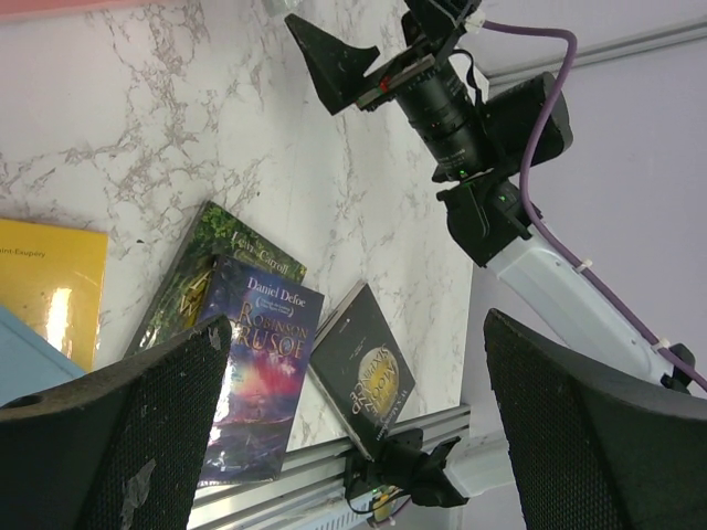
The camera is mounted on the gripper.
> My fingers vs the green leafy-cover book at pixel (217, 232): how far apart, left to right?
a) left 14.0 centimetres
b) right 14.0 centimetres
a)
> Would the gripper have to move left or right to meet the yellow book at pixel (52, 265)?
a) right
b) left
b)
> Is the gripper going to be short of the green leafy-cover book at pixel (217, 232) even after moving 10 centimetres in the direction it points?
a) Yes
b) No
a)
